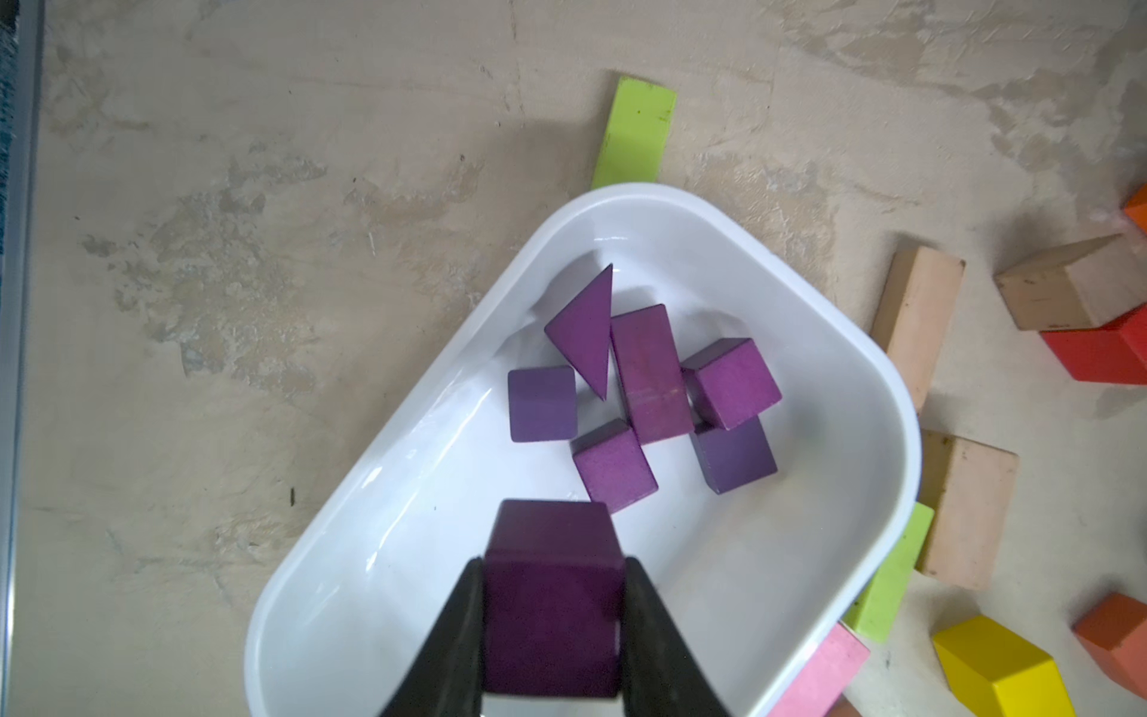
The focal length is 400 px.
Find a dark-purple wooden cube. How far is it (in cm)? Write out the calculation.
Pixel: (555, 561)
Endpoints: (485, 597), (622, 600)
Size in the image = sqrt((622 - 485)^2 + (600 - 597)^2) = 137 px
Physical size ≈ 2.7 cm
Depth = focal length * physical size / size in the image = 400 * 2.7 / 137 = 7.9 cm
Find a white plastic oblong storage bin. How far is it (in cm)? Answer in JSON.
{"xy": [758, 558], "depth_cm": 17.0}
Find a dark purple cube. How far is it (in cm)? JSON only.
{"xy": [730, 382], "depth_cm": 17.4}
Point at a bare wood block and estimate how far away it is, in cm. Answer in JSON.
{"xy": [926, 275], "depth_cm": 19.0}
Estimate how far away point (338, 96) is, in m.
0.21
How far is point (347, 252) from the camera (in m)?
0.21
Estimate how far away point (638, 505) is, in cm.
20.2
